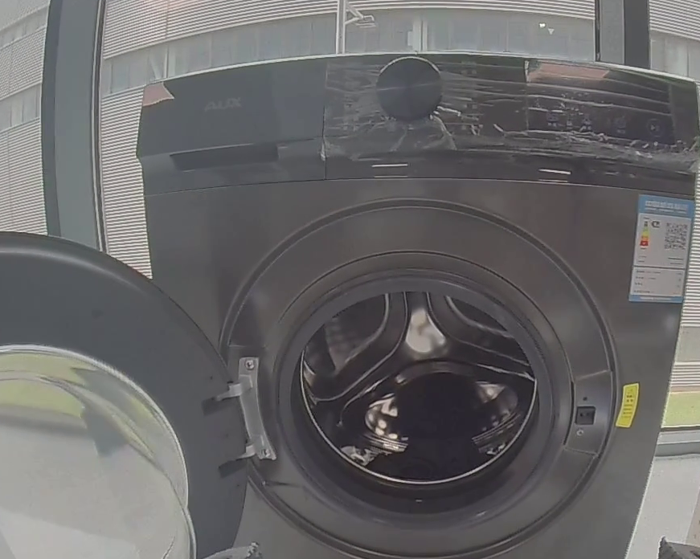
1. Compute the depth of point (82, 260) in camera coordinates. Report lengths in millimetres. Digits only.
338
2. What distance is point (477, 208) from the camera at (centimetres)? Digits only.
38.1
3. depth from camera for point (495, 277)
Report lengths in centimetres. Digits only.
39.9
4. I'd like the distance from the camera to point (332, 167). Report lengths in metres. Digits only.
0.404
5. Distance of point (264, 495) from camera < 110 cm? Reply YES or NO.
YES
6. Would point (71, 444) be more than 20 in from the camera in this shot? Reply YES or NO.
NO
